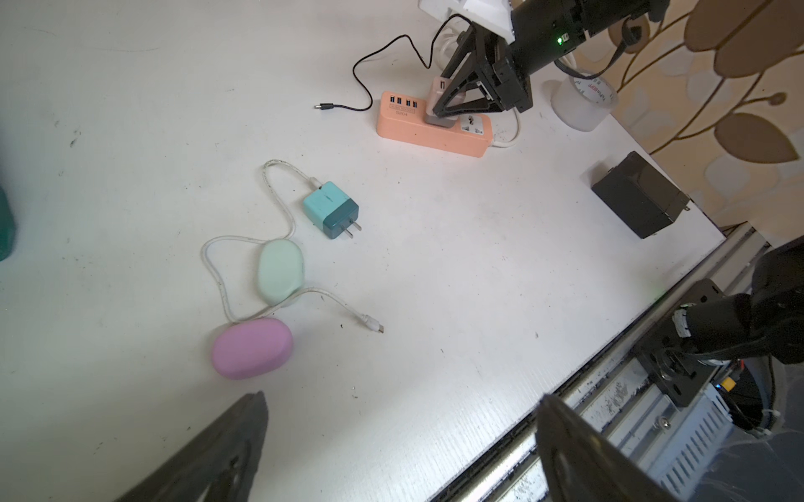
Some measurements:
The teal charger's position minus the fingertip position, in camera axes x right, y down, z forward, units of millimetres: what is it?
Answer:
(-71, -90, 191)
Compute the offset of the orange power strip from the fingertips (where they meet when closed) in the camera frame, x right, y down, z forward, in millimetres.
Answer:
(90, -190, 280)
